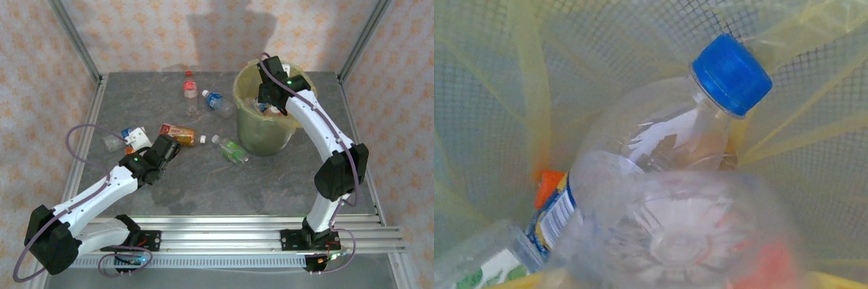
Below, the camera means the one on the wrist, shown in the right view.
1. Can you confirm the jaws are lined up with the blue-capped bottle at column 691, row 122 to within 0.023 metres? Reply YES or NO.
NO
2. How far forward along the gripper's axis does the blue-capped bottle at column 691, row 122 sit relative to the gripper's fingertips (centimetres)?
around 5 centimetres
